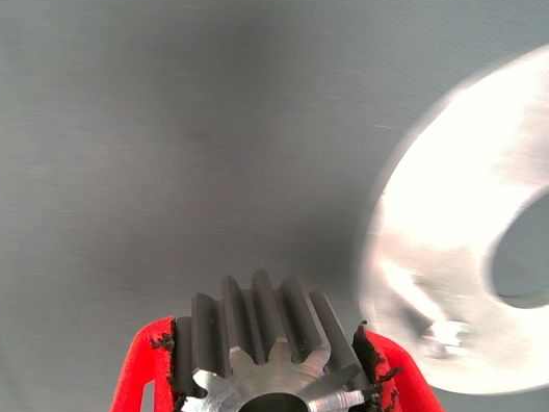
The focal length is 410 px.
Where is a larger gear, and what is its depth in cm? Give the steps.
Pixel: (270, 377)
Endpoints: (177, 385), (360, 365)
Apparent size = sqrt((360 - 177)^2 + (385 - 365)^2) = 184 px
True size: about 3.5 cm
Depth = focal length * true size / apparent size = 410 * 3.5 / 184 = 7.8 cm
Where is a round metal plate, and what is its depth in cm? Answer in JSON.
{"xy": [473, 169], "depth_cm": 13.1}
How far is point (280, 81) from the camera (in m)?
0.117
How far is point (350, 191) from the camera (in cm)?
13.4
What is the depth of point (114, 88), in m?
0.114
